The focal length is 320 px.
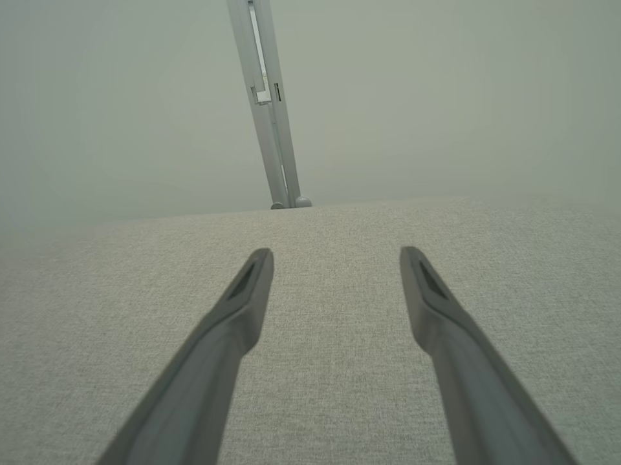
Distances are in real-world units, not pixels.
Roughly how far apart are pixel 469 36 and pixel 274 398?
26.66 inches

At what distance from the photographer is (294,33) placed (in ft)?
1.98

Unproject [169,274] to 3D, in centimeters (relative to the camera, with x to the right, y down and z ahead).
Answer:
(-14.7, 4.4, 33.8)

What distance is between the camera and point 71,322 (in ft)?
0.96

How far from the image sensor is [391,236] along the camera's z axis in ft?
1.17

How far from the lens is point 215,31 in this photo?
610 mm

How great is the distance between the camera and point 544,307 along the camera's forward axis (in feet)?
0.80

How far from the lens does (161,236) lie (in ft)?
1.38

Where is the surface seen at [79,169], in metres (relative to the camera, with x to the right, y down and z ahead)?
(-0.576, -0.157, 0.801)

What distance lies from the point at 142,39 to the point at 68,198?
478mm

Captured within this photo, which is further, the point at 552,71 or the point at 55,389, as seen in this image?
the point at 552,71

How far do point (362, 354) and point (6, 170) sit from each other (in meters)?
1.05

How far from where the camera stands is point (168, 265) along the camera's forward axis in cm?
35.4

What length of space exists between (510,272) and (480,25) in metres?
0.52

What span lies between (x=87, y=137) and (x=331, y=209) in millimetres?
665

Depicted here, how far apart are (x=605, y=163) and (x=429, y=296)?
0.86 meters

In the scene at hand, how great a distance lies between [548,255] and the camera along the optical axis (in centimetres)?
29.9

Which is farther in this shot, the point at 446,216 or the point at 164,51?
the point at 164,51

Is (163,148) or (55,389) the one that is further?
(163,148)

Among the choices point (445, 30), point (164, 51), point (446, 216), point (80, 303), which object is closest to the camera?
point (80, 303)

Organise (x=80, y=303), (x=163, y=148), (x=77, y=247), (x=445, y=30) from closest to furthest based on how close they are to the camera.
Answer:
(x=80, y=303)
(x=77, y=247)
(x=445, y=30)
(x=163, y=148)

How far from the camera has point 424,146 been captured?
2.252 feet

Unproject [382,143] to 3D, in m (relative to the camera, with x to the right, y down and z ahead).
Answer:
(0.159, -0.196, 0.694)
